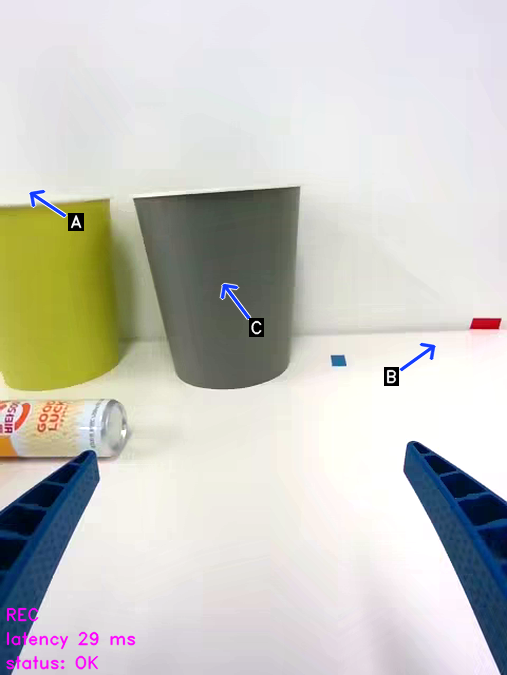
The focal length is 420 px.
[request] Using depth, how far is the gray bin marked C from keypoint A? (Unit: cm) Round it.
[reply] Approx. 37 cm.
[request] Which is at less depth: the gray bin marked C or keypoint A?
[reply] The gray bin marked C.
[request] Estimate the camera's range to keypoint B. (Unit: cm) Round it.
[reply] Approx. 59 cm.
